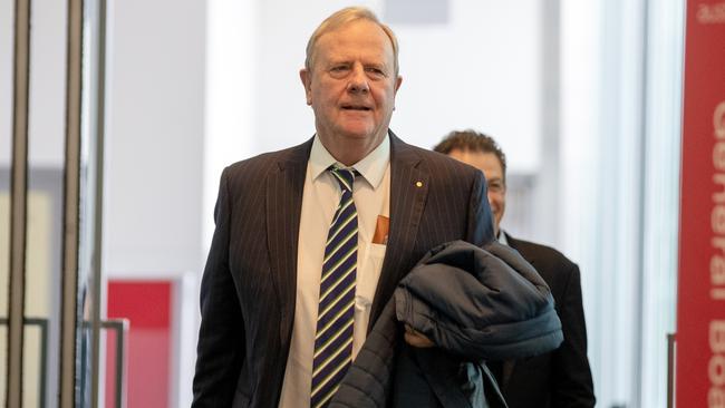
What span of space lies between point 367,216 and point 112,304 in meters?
5.90

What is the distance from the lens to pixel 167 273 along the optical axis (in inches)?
324

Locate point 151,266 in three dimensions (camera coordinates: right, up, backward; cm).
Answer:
(-141, -42, -824)

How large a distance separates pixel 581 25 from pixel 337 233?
6.48 metres

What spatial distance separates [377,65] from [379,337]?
22.7 inches

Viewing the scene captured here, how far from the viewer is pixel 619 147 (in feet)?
24.9

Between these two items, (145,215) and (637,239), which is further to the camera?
(145,215)

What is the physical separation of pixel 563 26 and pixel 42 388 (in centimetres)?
618

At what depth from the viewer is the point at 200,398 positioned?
269cm

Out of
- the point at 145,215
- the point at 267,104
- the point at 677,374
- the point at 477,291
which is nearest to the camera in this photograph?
the point at 477,291

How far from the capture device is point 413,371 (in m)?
2.52

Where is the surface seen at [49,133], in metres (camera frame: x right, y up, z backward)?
(-1.79, 0.41, -7.04)

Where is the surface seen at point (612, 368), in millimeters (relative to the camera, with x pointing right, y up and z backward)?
(1585, -1041, -7793)

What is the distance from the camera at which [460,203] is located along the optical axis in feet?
8.77

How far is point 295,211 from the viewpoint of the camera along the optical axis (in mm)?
2678

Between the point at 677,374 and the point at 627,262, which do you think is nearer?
the point at 677,374

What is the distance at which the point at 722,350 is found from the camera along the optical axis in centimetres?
314

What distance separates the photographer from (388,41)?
2666mm

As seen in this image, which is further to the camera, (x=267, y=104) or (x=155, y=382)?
(x=267, y=104)

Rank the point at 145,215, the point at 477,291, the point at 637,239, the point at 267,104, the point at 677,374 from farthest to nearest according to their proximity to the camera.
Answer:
the point at 267,104, the point at 145,215, the point at 637,239, the point at 677,374, the point at 477,291

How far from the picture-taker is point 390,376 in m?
2.53

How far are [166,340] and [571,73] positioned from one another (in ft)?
11.3

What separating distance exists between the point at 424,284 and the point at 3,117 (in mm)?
5228
